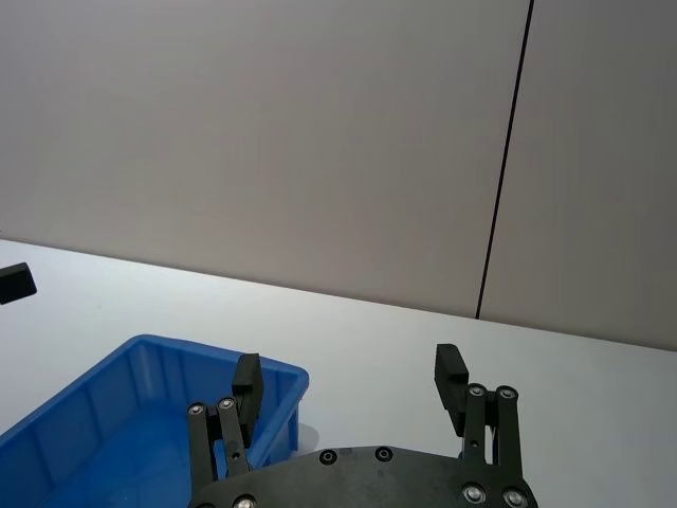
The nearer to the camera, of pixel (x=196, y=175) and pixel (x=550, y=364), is pixel (x=550, y=364).
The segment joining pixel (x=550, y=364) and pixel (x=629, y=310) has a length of 12.7 cm.
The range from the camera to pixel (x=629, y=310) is 50.1 cm.
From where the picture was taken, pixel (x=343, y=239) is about 58.7 cm away.
